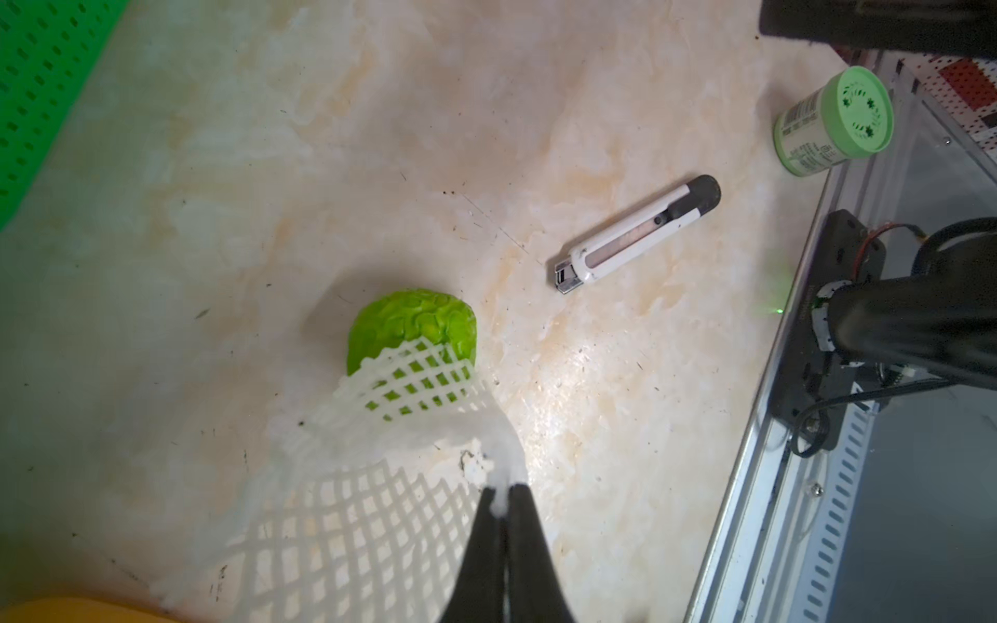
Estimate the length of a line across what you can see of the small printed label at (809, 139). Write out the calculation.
Real size ≈ 5.7 cm
Edge pixels: (797, 104), (820, 170)
Apparent size = √((820 − 797)² + (170 − 104)²) = 70 px
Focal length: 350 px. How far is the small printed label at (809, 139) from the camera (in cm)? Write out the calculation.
Distance = focal length × real size ÷ apparent size = 350 × 5.7 ÷ 70 = 28.5 cm
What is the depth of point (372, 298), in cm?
21.2
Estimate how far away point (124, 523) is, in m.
0.171
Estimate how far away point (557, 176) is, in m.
0.256
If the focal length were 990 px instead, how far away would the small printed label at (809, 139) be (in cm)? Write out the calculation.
Distance = focal length × real size ÷ apparent size = 990 × 5.7 ÷ 70 = 80.6 cm
